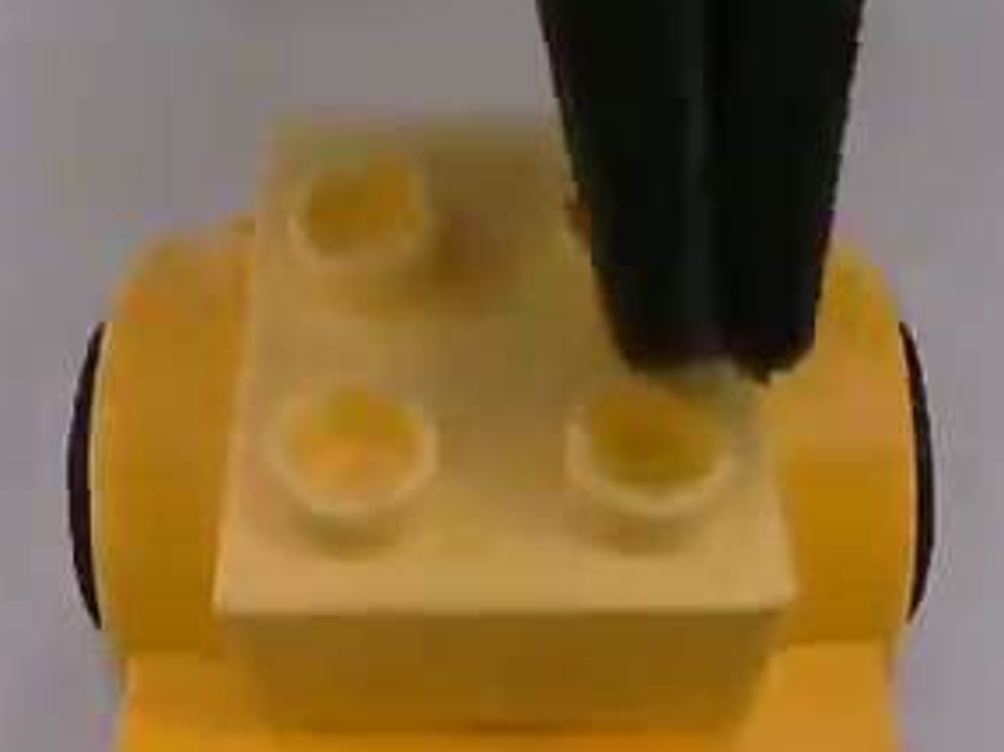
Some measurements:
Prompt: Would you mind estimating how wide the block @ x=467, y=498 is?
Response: 1.2 inches

